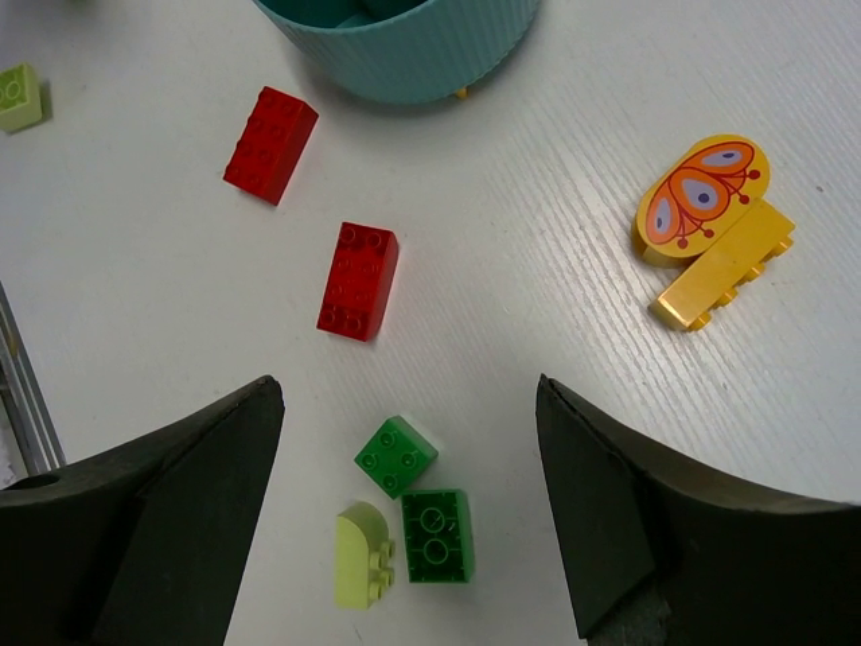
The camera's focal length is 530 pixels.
Pushed sideways the short way to the frame's border, which border does the square green brick at (24, 108) hit, right or left?
left

If fog creeps into the image from the bottom edge, which of the square green brick at (24, 108) or the yellow lego at (363, 545) is swallowed first?
the yellow lego

Counting the yellow lego at (363, 545) and the square green brick at (24, 108), how many lie further left in the image than the square green brick at (24, 108): none or one?
none

